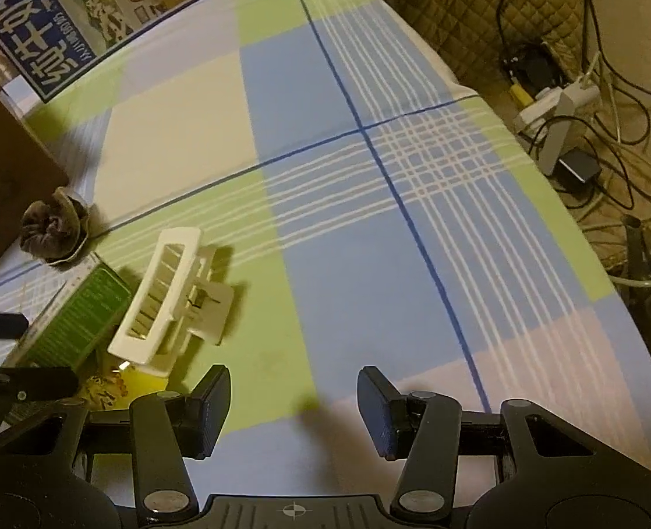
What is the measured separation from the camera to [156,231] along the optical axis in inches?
11.61

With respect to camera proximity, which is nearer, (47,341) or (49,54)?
(47,341)

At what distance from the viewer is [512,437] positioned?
0.073 metres

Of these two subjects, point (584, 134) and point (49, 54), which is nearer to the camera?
point (49, 54)

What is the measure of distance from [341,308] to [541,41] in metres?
0.728

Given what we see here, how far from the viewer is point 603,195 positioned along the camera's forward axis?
1.844ft

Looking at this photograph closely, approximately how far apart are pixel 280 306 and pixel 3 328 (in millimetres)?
190

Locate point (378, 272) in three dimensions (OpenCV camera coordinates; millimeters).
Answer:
(29, 5, 239)

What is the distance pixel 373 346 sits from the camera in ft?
0.715

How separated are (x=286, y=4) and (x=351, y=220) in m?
0.312

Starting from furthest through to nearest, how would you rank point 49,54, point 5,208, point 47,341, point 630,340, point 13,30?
point 49,54, point 13,30, point 5,208, point 47,341, point 630,340

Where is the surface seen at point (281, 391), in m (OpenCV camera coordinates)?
(-0.022, 0.065, 0.216)

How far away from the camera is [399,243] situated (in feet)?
0.804

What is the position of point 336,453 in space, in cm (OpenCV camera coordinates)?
(0.6, 8.9, 19.3)

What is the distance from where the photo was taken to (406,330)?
21.8cm

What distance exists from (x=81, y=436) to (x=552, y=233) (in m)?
0.241

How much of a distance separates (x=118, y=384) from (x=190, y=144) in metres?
0.197

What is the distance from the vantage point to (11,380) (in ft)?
0.538

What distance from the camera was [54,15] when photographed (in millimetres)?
387

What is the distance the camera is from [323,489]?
186 millimetres

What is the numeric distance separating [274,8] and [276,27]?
48 mm

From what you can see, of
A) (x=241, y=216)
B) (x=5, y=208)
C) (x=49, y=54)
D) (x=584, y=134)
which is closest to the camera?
(x=241, y=216)
